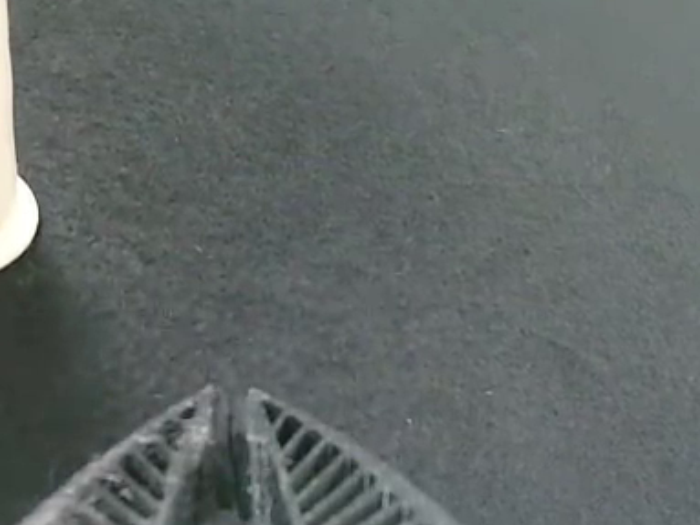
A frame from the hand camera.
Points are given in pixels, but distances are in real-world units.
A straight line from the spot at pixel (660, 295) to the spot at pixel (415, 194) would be 3.1 inches long.
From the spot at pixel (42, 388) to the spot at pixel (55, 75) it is 4.1 inches.
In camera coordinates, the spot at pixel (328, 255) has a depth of 9.2 inches.
